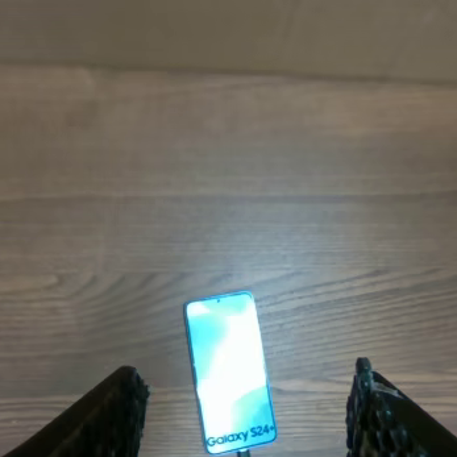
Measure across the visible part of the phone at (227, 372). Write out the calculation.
True span ≈ 7.7 cm
Endpoints: (193, 378), (265, 367)
Span in pixels = √((265 - 193)² + (378 - 367)²) = 73 px
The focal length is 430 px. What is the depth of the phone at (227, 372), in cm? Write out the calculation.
Distance from the camera = focal length × true span / span in pixels = 430 × 7.7 / 73 = 45.4 cm
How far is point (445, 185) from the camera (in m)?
0.55
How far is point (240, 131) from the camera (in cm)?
52.8
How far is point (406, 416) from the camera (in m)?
0.07
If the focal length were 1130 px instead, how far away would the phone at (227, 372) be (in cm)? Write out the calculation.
Distance from the camera = focal length × true span / span in pixels = 1130 × 7.7 / 73 = 119.2 cm
